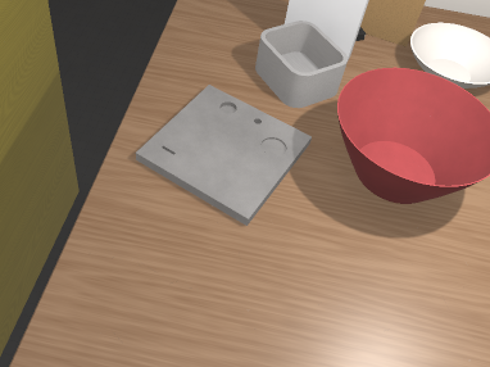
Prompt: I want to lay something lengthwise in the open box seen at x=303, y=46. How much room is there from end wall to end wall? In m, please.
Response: 0.111 m

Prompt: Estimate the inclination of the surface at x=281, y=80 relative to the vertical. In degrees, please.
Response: 0 deg

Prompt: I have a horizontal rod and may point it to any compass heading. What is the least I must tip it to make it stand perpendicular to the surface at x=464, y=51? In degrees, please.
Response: 48 deg

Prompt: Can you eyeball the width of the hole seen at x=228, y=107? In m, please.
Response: 0.026 m

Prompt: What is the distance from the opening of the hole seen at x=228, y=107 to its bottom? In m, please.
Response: 0.008 m

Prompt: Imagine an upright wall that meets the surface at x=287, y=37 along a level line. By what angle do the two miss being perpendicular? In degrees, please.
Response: 90 deg

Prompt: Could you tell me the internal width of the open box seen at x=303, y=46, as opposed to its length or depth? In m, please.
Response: 0.091 m

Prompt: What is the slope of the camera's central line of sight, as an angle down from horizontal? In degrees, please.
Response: 51 deg

